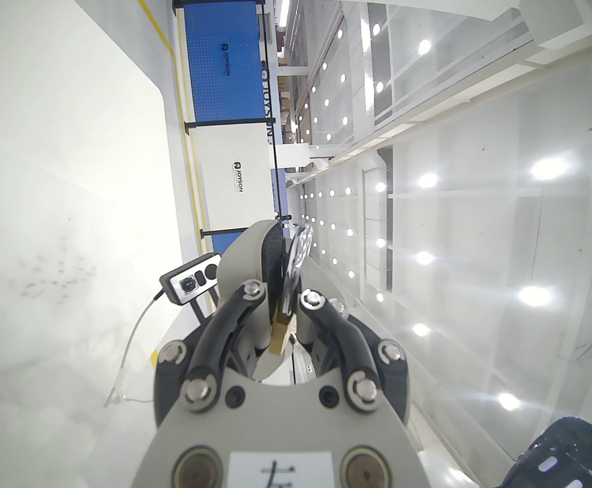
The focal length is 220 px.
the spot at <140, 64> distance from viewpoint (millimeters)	1733
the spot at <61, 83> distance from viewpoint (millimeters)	243
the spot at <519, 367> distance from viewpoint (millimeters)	4331
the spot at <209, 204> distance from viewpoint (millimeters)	3154
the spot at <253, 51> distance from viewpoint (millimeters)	2710
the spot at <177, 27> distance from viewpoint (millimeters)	2573
